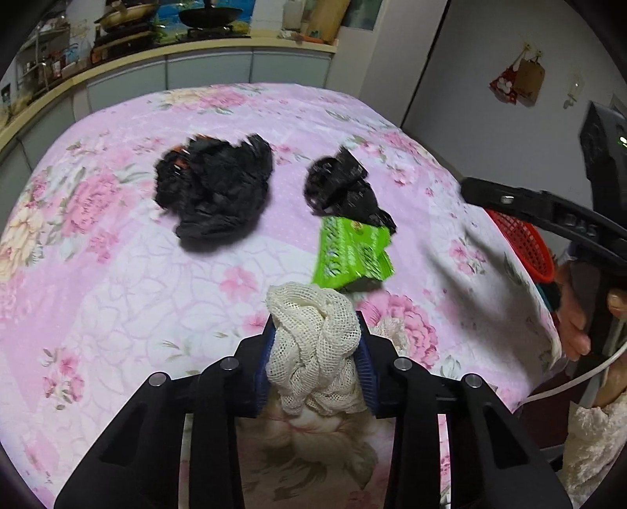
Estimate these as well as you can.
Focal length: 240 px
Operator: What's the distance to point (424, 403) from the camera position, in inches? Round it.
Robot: 2 in or so.
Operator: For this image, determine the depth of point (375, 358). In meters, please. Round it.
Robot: Estimated at 0.08 m.
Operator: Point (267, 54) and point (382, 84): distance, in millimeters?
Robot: It's about 513 mm.
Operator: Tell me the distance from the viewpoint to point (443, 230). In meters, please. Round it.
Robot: It's about 0.22 m away.
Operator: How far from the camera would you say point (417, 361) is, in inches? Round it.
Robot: About 5 in from the camera.
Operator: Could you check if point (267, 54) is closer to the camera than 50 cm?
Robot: no
